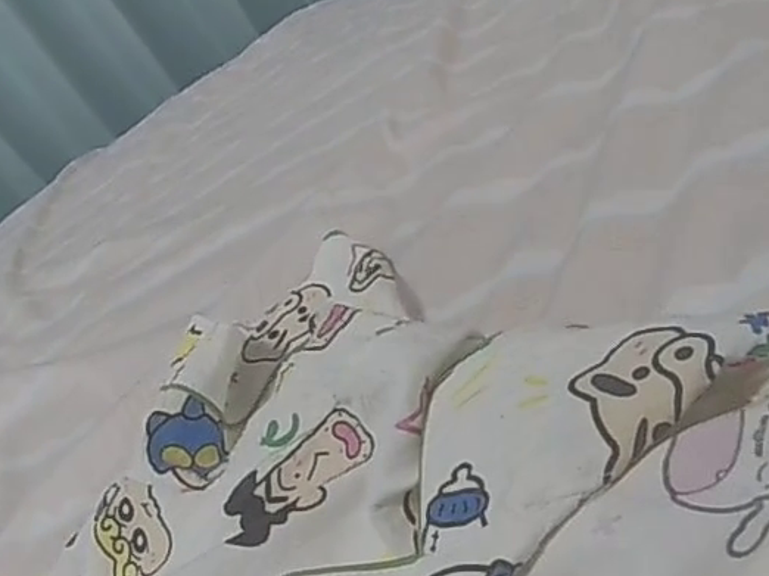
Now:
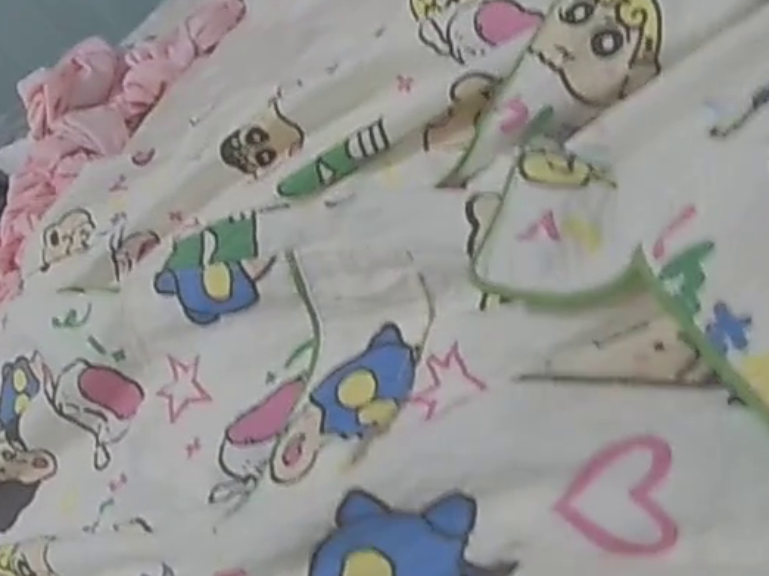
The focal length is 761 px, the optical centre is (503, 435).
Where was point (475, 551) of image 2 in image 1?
out of view
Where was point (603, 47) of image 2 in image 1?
out of view
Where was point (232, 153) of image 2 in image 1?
out of view
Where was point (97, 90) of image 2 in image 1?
out of view
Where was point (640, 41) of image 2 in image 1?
out of view
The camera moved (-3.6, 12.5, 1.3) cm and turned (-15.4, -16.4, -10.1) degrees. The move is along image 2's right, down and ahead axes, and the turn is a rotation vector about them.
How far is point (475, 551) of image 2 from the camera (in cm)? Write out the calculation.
Match in image 1: out of view, so can't triangulate
Depth by eye ≈ 13.2 cm
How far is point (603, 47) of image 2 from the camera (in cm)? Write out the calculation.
Match in image 1: out of view, so can't triangulate
Depth by eye ≈ 18.7 cm
